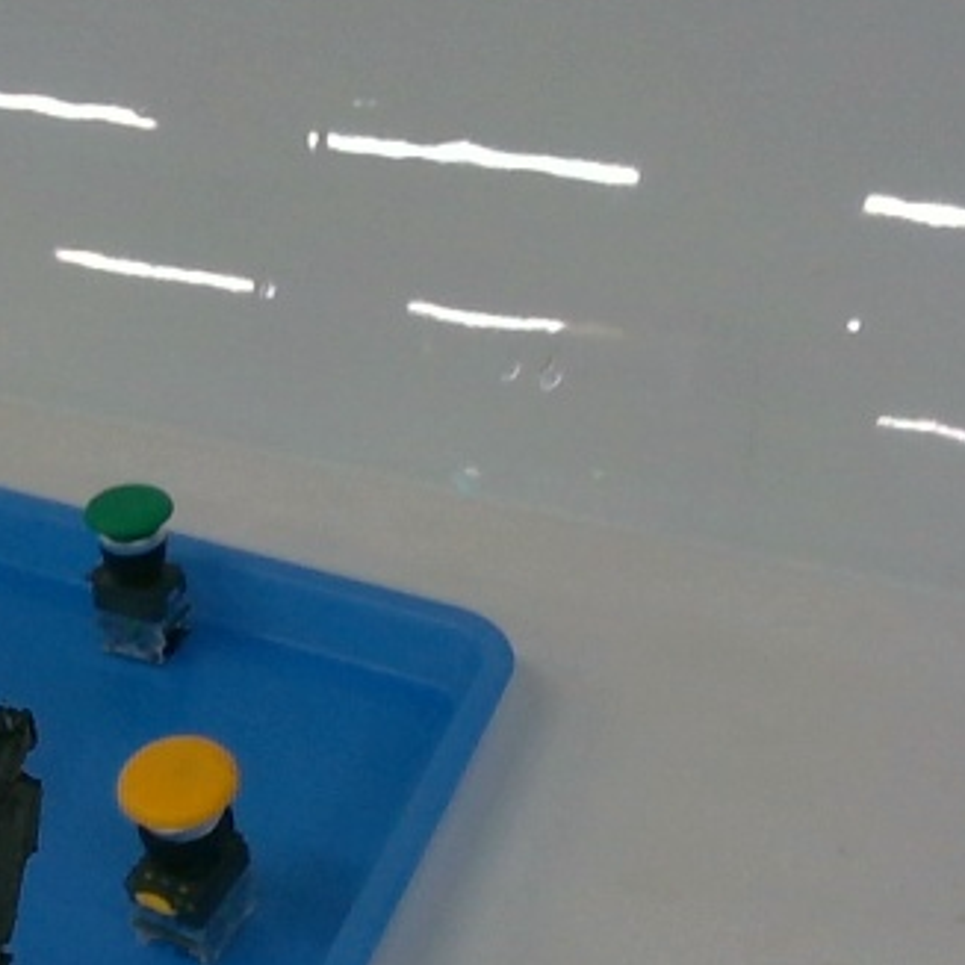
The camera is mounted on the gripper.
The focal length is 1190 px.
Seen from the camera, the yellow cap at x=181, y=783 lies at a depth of 37.1 cm.
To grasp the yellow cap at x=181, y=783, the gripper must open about 3.7 cm.
